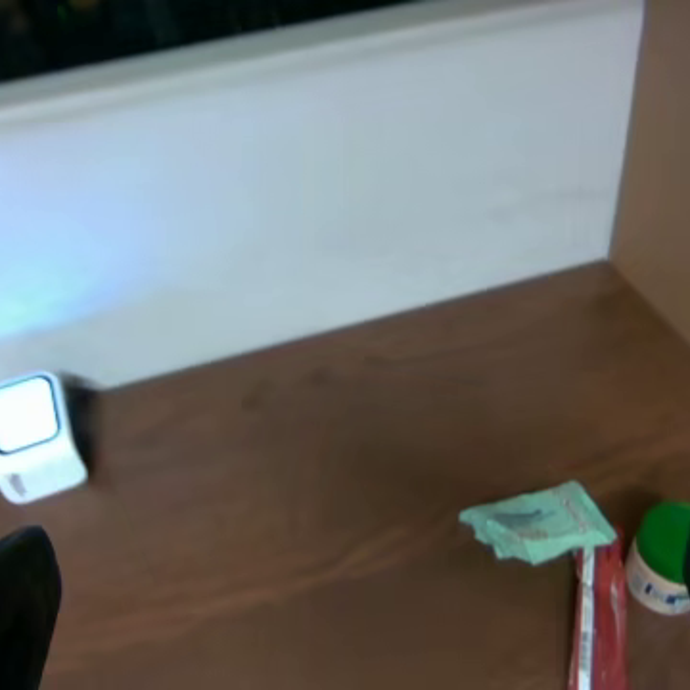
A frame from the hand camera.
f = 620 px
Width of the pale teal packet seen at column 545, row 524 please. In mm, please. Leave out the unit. 70
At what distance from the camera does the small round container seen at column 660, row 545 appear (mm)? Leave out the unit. 516
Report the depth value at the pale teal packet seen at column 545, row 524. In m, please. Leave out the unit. 0.599
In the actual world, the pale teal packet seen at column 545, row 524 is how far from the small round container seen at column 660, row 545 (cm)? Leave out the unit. 11.0
